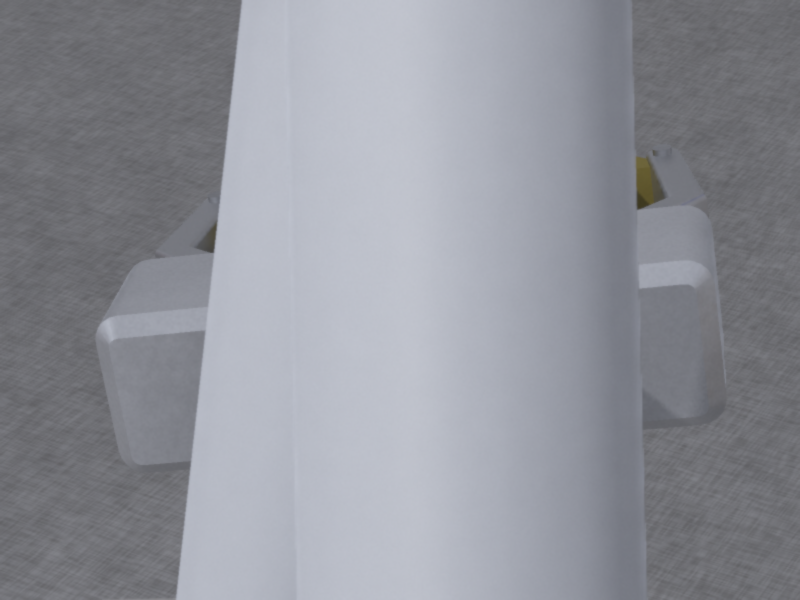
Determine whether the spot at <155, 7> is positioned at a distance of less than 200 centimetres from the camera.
No
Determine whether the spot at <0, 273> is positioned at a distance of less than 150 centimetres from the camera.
No
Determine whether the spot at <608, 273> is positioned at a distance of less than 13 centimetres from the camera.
No
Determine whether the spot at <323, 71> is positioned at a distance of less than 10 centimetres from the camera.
No
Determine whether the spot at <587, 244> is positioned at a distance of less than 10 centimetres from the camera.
No
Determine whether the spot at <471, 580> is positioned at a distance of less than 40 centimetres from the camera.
Yes
